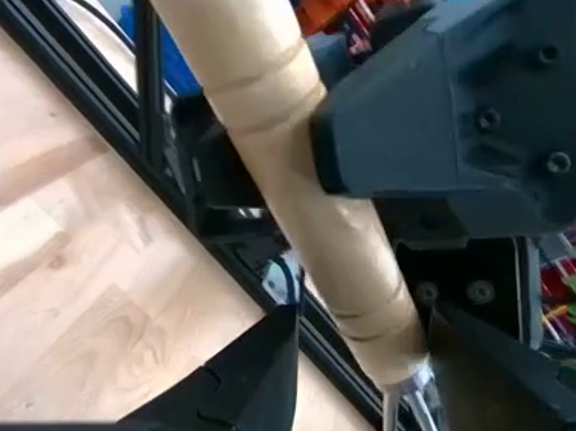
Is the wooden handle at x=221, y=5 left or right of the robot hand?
Left.

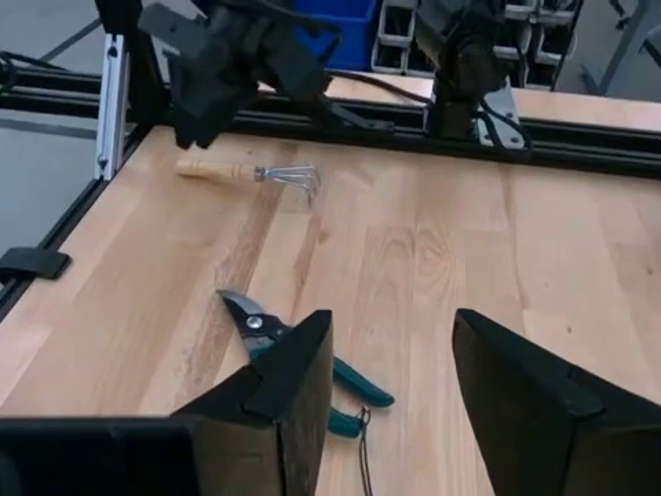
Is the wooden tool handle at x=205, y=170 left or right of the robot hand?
Left.

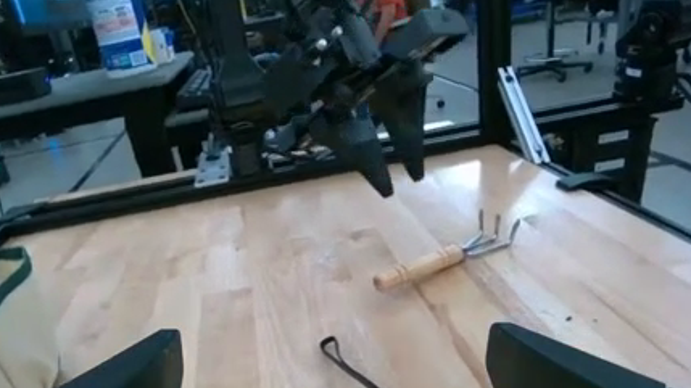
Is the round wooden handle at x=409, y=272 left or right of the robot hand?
Right.

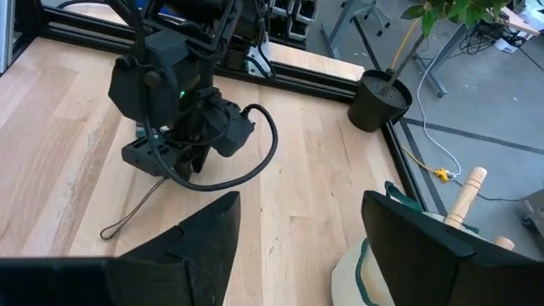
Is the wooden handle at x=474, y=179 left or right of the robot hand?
Right.

